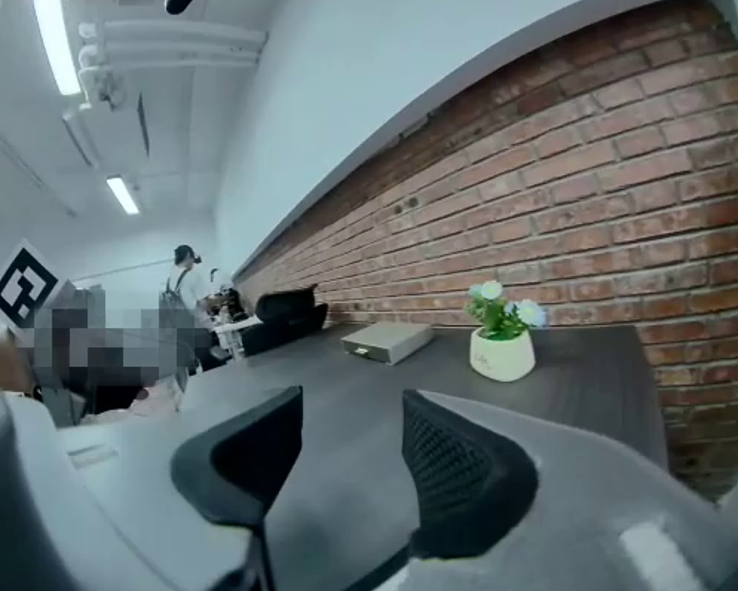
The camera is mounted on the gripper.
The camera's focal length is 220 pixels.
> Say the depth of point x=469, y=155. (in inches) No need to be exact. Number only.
21
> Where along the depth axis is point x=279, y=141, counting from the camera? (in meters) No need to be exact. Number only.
1.04
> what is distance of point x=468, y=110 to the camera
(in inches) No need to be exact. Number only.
19
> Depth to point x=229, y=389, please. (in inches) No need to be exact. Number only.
23
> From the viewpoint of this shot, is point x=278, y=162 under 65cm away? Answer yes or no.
No.
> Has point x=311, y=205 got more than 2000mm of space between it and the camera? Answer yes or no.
No.
